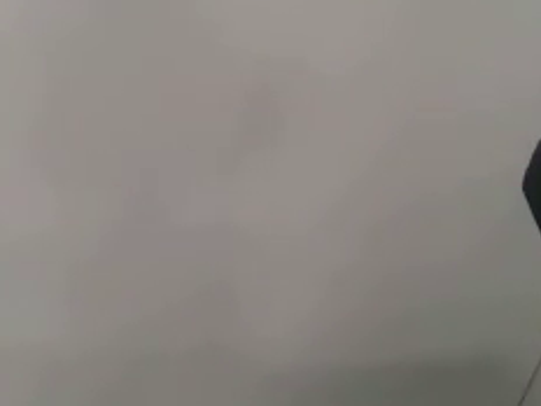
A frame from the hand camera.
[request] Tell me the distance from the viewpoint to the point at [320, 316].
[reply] ~44.7 centimetres
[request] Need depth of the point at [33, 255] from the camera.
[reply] ~37.8 centimetres
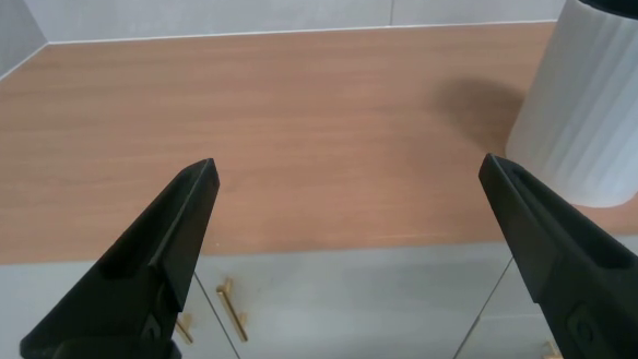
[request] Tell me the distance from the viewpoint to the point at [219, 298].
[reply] ~42.8 centimetres
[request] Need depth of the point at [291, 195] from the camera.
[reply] ~40.6 centimetres
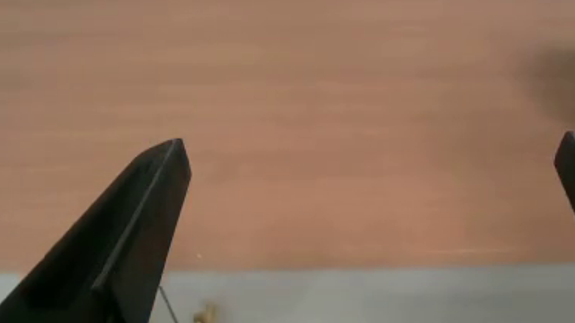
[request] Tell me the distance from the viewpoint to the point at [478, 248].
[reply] ~35.1 centimetres
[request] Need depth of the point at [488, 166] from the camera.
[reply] ~41.3 centimetres
